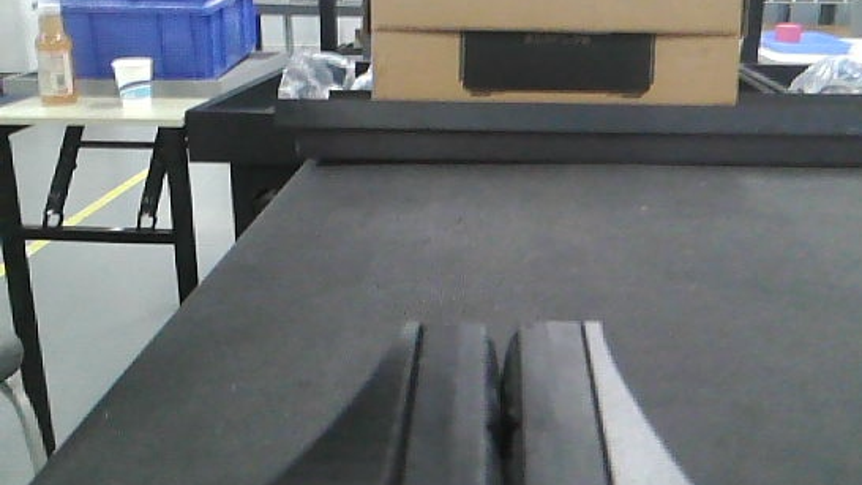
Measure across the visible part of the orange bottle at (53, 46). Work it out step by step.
Real span: about 18.5 cm
Edges: (49, 2), (58, 102)
Span in the image = sqrt((58 - 49)^2 + (102 - 2)^2) = 100 px
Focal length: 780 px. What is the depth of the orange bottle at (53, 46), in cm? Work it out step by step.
Distance from the camera = focal length * real span / span in the image = 780 * 18.5 / 100 = 144.3 cm
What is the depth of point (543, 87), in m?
0.943
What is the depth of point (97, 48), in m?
1.392
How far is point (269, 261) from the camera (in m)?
0.683
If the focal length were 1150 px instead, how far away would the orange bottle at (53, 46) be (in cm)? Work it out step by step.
Distance from the camera = focal length * real span / span in the image = 1150 * 18.5 / 100 = 212.8 cm
